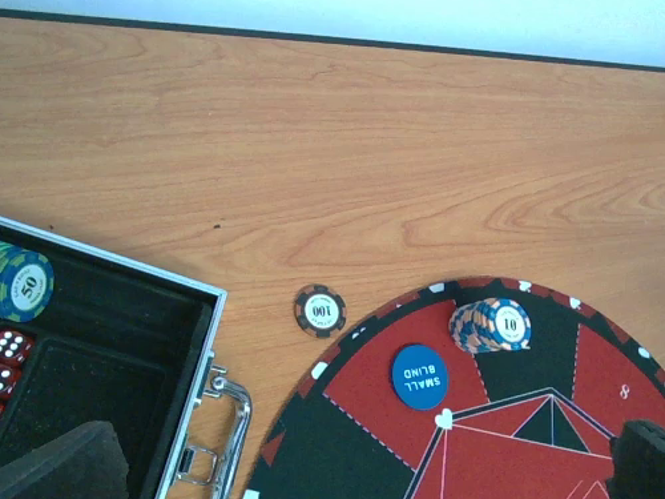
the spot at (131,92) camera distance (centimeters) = 40
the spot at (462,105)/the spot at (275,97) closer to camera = spot at (275,97)
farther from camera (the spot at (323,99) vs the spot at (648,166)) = spot at (648,166)
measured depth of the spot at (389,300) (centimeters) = 41
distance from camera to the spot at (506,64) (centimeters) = 58
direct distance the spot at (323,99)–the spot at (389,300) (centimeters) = 19
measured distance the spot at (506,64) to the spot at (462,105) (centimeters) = 10
